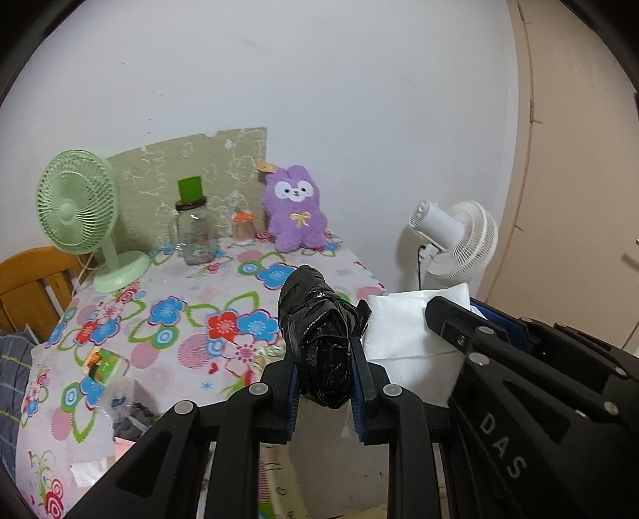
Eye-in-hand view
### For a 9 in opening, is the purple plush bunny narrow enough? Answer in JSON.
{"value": true}

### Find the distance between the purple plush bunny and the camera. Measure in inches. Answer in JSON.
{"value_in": 20.9}

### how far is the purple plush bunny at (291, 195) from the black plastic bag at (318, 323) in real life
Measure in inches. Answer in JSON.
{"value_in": 18.7}

